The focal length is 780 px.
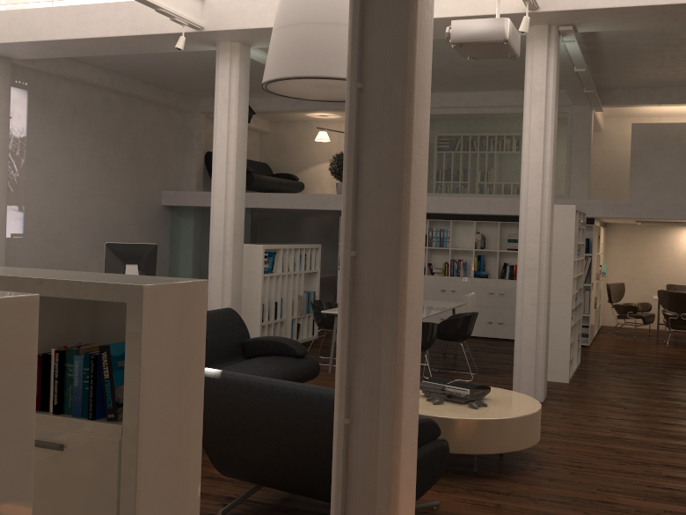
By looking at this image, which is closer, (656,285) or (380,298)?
(380,298)

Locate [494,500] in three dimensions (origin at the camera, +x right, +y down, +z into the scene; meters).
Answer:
(1.26, 2.01, 6.47)

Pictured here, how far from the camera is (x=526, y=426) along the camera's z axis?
7.12 meters

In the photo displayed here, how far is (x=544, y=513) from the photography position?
6193 mm

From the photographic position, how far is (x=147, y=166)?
18.4 metres

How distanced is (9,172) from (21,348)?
504 inches

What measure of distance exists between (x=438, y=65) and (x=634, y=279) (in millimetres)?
8601

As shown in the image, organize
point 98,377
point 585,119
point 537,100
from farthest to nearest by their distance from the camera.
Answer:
point 585,119 → point 537,100 → point 98,377

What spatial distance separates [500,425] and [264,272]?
6.76 metres

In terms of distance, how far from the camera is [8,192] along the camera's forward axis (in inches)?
574

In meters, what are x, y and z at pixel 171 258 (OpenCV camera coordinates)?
(-4.19, 0.02, 19.33)

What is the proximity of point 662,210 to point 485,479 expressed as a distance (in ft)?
31.3

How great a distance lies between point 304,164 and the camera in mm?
22826

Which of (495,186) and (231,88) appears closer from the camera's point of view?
(231,88)

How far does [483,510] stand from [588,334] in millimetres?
10506

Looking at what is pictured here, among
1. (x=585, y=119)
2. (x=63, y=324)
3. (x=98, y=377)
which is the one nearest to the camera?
(x=98, y=377)

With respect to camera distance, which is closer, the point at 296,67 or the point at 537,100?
the point at 296,67

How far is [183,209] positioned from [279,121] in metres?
5.12

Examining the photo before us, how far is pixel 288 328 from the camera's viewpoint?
547 inches

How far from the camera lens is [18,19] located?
12.5m

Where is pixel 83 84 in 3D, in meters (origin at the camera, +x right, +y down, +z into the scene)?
(-5.32, -3.57, 16.22)

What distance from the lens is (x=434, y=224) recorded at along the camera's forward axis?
17.2 metres

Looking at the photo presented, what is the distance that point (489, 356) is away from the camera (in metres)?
14.2
